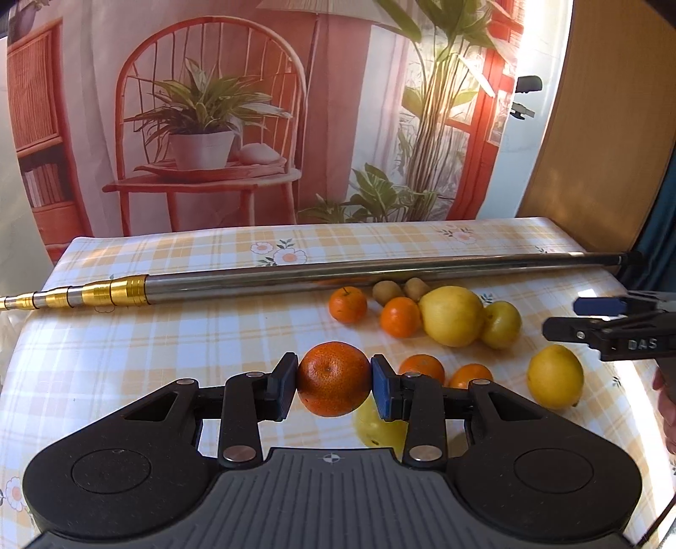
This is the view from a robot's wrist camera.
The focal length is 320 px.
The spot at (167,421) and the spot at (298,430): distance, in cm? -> 15.6 centimetres.
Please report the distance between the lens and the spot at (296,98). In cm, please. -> 54.6 centimetres.
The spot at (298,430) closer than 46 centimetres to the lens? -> Yes.
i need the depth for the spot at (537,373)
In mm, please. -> 222 millimetres.
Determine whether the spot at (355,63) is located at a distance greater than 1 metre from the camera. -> No.
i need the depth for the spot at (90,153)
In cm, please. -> 49.2 centimetres.
